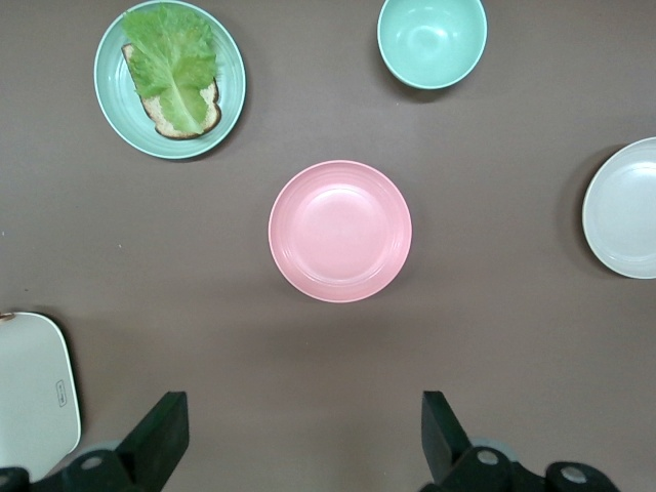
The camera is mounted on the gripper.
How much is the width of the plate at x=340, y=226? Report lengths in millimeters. roughly 196 mm
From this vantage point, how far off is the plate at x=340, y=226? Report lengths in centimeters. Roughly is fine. roughly 57 cm
